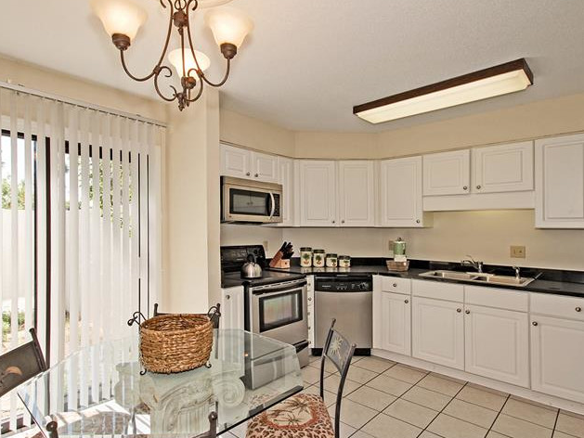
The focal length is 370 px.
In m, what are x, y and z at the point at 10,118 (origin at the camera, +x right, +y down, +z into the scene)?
(-1.81, -0.65, 2.27)

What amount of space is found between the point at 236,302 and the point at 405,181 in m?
2.25

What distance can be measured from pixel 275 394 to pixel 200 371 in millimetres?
365

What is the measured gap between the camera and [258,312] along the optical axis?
10.6ft

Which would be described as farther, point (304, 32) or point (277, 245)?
point (277, 245)

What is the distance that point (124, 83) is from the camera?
2.76 metres

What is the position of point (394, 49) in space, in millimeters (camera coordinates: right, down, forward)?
(637, -1062, 2318)

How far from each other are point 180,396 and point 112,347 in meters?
0.87

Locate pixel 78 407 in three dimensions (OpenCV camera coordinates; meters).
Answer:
(-0.85, 0.75, 1.42)

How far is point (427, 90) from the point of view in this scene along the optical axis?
2.93 metres

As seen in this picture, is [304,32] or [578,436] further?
[578,436]

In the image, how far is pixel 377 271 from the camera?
154 inches

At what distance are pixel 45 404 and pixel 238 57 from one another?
2143 mm

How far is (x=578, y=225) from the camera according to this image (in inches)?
120

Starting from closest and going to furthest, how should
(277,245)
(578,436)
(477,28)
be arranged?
(477,28) → (578,436) → (277,245)

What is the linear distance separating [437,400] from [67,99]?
3.59m

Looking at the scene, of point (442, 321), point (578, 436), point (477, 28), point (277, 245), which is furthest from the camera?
point (277, 245)

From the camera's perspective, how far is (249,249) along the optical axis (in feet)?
13.1

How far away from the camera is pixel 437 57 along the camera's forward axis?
2.43m

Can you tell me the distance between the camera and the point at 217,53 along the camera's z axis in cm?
232

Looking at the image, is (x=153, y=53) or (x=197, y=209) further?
(x=197, y=209)

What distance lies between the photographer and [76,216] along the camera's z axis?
2.54 metres

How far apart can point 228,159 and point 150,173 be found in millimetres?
730
